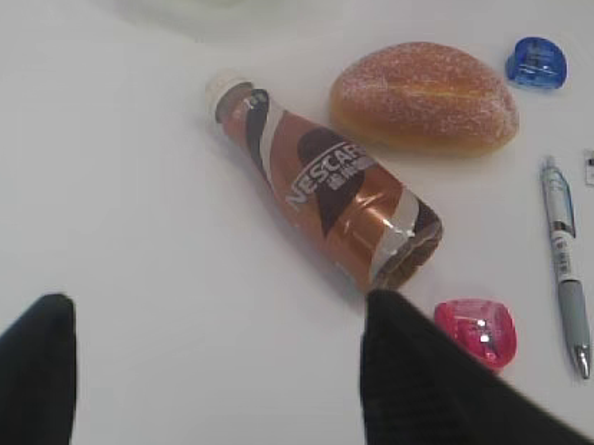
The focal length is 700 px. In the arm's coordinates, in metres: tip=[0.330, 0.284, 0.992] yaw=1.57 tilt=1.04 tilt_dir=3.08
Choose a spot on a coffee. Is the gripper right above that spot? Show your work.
Coffee: at (326, 181)
Spot straight below the gripper: below the picture
Gap right in the picture ≈ 0.080 m
Gap up in the picture ≈ 0.176 m
Picture right, in the arm's axes = (cos(yaw), sin(yaw)) = (cos(1.57), sin(1.57)) = (0.001, 1.000)
Picture up, in the arm's axes = (-sin(yaw), cos(yaw)) = (-1.000, 0.001)
Move = gap right × picture right + gap up × picture up = 0.080 × (0.001, 1.000) + 0.176 × (-1.000, 0.001) = (-0.176, 0.080) m
Target = tip + move = (0.330, 0.284) + (-0.176, 0.080) = (0.154, 0.364) m
Length of the move = √((-0.176)² + 0.080²) = 0.193 m
Lined up (within 0.02 m)? 0.193 ≥ 0.02, so no
